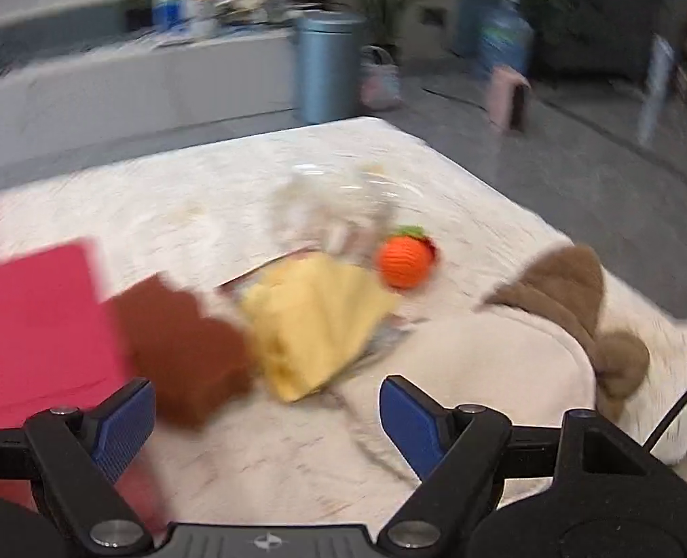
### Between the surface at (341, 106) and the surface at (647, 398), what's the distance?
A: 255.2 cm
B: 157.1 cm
B

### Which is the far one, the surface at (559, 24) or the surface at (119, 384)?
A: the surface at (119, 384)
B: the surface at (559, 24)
B

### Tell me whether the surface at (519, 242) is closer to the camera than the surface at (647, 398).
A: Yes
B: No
B

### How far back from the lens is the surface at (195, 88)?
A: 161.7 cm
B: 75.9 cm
A

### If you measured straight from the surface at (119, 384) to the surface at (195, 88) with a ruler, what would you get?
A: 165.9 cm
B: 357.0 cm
A

